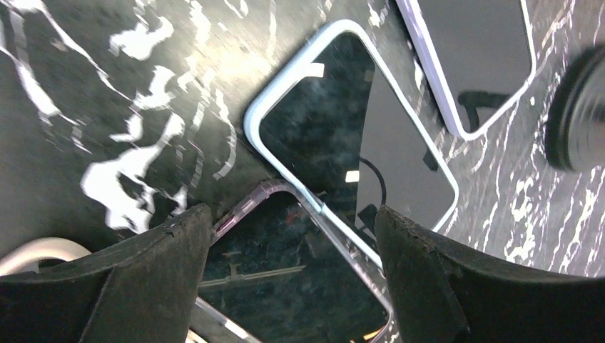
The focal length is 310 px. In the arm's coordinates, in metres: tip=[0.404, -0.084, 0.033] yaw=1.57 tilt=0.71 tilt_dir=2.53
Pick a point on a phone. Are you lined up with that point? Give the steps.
Phone: at (334, 130)
Going straight down, the gripper lands at: (283, 203)
Offset right in the picture ≈ 0.027 m
Offset up in the picture ≈ 0.036 m
Picture right, in the arm's axes = (cos(yaw), sin(yaw)) = (cos(1.57), sin(1.57)) = (0.001, 1.000)
Picture up, in the arm's axes = (-sin(yaw), cos(yaw)) = (-1.000, 0.001)
Move = offset right * picture right + offset up * picture up = 0.027 * (0.001, 1.000) + 0.036 * (-1.000, 0.001) = (-0.036, 0.027) m
Goal = tip + move = (0.404, -0.084) + (-0.036, 0.027) = (0.368, -0.057) m
Distance to move = sqrt((-0.036)^2 + 0.027^2) = 0.045 m
Lined up (within 0.02 m)? 0.045 >= 0.02, so no
